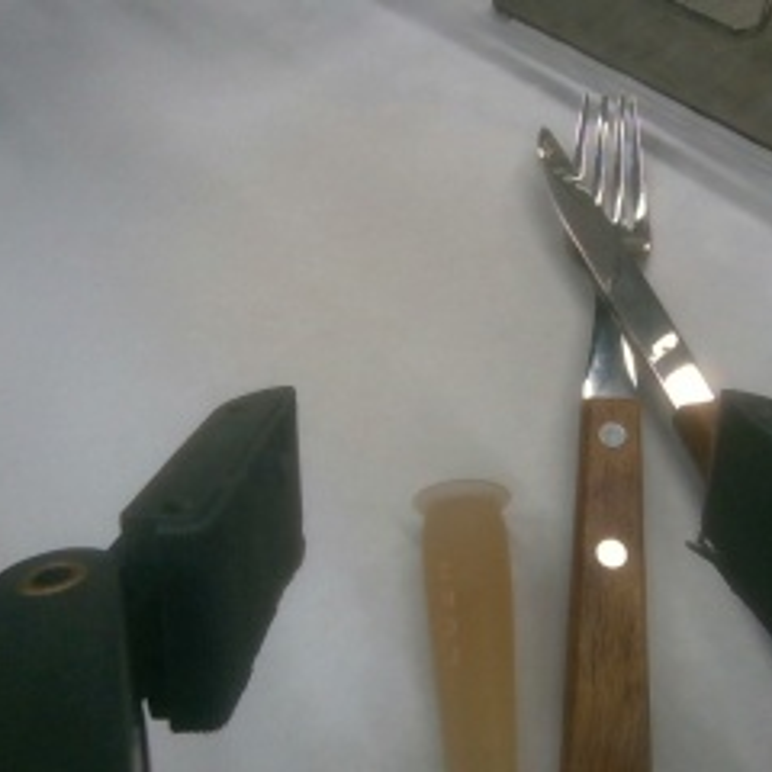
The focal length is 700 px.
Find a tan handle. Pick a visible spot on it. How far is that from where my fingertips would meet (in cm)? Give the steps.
Where the fingertips would meet: pixel (494, 427), depth ≈ 11.2 cm
Tan handle: pixel (609, 632), depth ≈ 13.3 cm
Ahead = object depth - fingertip depth = 13.3 - 11.2 = 2.1 cm
Right of the fingertips ≈ 2.4 cm
Down from the fingertips ≈ 4.0 cm
Distance = √(ahead² + right² + down²) = √(2.1² + 2.4² + 4.0²) = 5.1 cm
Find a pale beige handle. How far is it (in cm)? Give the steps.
Pixel: (468, 558)
Opposite edges: (432, 628), (512, 624)
Apparent size = √((512 - 432)² + (628 - 624)²) = 80 px
Real size ≈ 1.6 cm
Distance from the camera = focal length · real size / apparent size = 700 · 1.6 / 80 = 14.0 cm
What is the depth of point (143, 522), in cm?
6.8
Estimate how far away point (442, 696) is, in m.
0.13
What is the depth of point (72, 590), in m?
0.06
